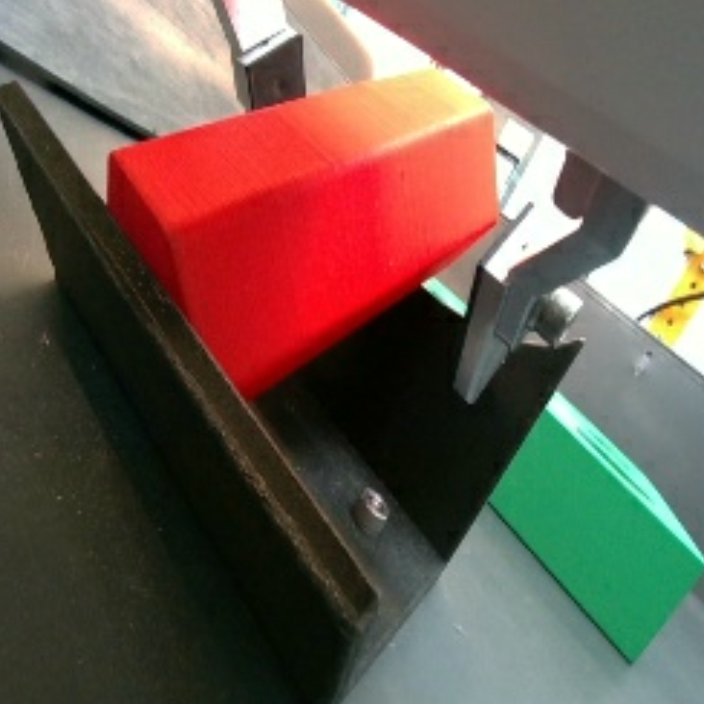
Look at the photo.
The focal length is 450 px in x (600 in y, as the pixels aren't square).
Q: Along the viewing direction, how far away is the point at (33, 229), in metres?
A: 0.14
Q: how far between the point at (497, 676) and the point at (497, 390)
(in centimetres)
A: 6
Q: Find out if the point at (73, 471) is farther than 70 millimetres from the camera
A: yes
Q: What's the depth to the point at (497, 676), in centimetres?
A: 14
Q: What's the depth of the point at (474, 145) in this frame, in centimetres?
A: 14
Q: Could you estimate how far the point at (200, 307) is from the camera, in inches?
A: 4
